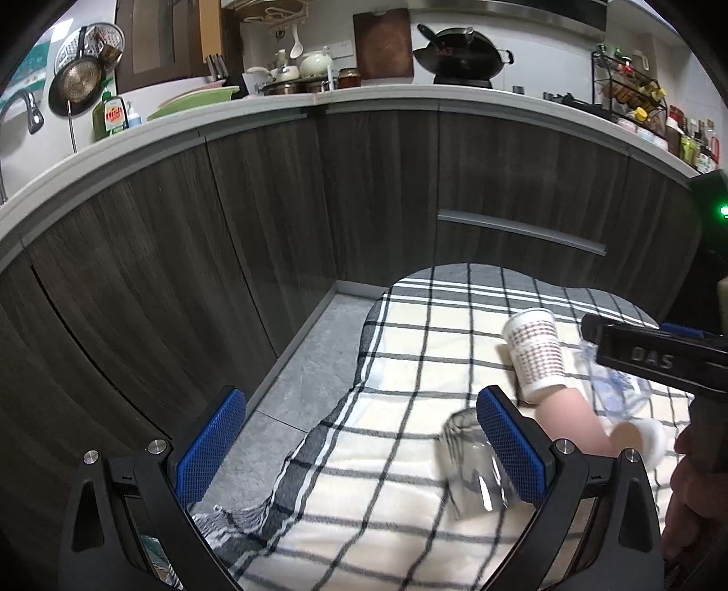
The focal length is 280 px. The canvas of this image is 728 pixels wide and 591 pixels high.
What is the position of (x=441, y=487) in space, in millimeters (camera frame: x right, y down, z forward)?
(75, 164, 210)

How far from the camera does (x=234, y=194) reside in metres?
0.544

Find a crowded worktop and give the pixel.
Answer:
[319,91]

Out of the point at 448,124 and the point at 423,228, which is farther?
the point at 423,228

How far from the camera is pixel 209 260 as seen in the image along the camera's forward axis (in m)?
0.523

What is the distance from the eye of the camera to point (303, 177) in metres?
0.774

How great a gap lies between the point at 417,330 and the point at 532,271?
2.212 ft

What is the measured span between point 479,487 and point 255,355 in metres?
0.688

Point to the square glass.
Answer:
(473, 459)

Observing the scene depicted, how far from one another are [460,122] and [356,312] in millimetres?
806

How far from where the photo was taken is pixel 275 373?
86.8cm

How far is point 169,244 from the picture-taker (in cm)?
41.8

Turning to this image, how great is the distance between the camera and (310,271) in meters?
0.945

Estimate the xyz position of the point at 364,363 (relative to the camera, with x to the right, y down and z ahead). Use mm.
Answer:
(5, 67, 333)

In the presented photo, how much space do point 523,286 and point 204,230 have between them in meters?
0.616

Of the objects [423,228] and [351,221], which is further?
[351,221]

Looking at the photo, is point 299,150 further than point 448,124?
Yes

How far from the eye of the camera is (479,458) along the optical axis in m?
0.185

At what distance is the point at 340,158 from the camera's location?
81.3 cm
